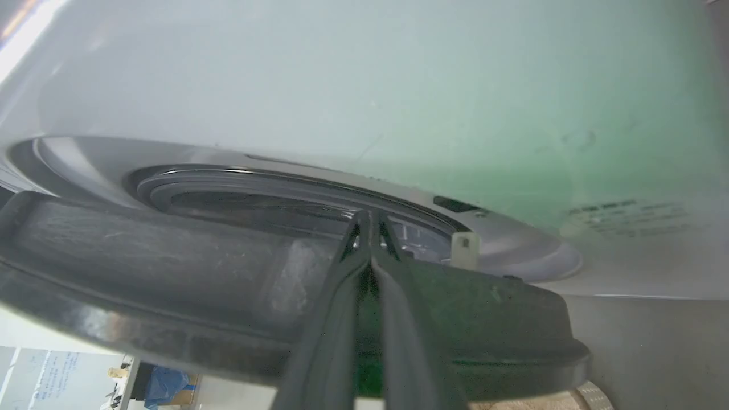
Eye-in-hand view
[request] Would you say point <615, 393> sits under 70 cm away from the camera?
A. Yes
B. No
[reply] A
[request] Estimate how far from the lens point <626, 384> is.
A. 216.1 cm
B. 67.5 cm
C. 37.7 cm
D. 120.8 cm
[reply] C
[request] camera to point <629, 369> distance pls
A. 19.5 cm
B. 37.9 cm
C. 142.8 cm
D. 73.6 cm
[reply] B
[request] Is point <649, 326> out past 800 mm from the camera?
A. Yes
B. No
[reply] B
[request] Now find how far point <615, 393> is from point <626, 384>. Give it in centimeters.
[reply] 2.0 cm
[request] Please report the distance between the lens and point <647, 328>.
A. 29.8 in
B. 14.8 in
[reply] B
